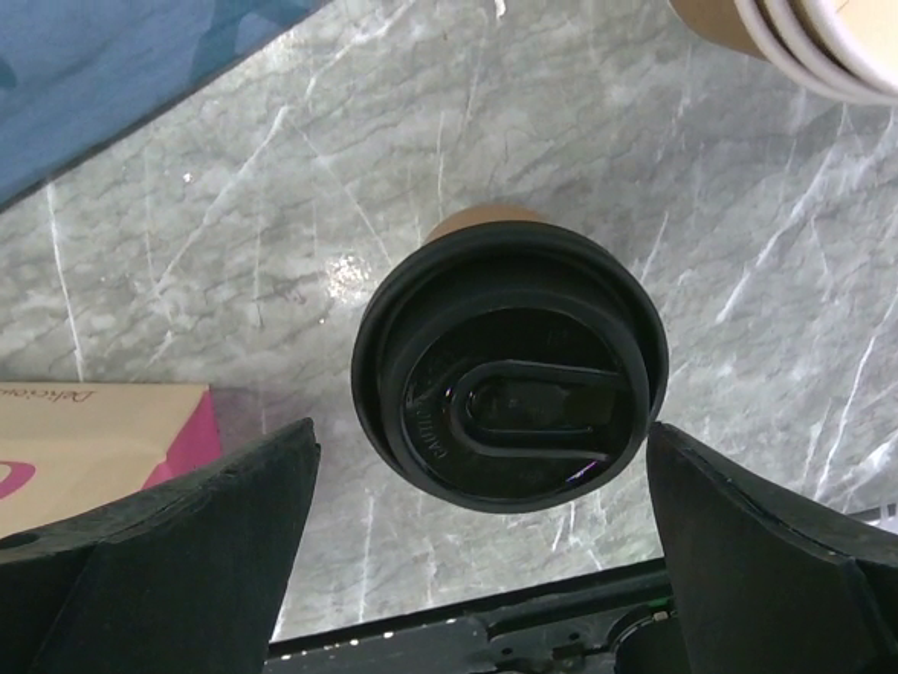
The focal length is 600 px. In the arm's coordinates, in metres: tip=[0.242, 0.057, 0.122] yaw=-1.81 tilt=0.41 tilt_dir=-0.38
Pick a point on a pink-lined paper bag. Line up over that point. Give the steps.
Pink-lined paper bag: at (83, 447)
Spot straight below the gripper: (478, 415)
Gap right in the image ≈ -0.144 m
Gap up in the image ≈ -0.040 m
Image right, in the arm's axes = (cos(yaw), sin(yaw)) = (cos(-1.81), sin(-1.81)) = (-0.237, -0.972)
Image up, in the arm's axes = (-sin(yaw), cos(yaw)) = (0.972, -0.237)
Move = gap right × image right + gap up × image up = -0.144 × (-0.237, -0.972) + (-0.040) × (0.972, -0.237) = (-0.005, 0.149) m
Target = tip + move = (0.242, 0.057) + (-0.005, 0.149) = (0.237, 0.206) m
Length of the move = √((-0.005)² + 0.149²) = 0.149 m
Lined up already (within 0.02 m)? 0.149 ≥ 0.02, so no
